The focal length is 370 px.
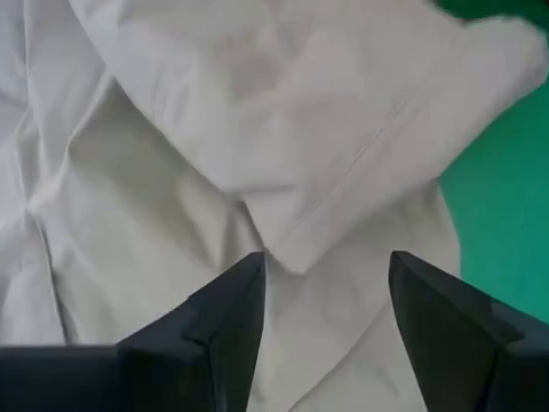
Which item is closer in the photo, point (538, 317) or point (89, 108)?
point (538, 317)

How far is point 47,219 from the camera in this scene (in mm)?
242

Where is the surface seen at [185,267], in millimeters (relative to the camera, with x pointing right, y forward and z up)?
(-55, 235, -38)

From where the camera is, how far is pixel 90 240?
0.240m

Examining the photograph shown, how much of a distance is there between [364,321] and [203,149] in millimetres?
140

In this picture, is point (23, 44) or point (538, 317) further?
point (23, 44)

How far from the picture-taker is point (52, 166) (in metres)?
0.248

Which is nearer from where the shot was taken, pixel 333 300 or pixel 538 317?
pixel 538 317

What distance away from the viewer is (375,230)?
23.2 centimetres

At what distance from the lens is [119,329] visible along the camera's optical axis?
0.236m

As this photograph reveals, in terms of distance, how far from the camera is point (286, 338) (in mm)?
226

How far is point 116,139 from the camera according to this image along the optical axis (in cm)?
24.8

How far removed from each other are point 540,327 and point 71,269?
0.253 m

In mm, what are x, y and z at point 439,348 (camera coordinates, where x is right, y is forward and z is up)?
(38, 81, -32)

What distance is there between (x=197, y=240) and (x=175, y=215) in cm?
2.2

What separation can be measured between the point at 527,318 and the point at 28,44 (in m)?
0.322

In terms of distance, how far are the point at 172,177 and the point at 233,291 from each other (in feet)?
0.605

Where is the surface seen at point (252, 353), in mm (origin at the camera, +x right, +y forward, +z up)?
(-5, 85, -34)

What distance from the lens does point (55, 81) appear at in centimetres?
25.4

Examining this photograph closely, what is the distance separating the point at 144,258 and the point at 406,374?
0.178m

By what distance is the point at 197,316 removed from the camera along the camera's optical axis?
6.6 centimetres
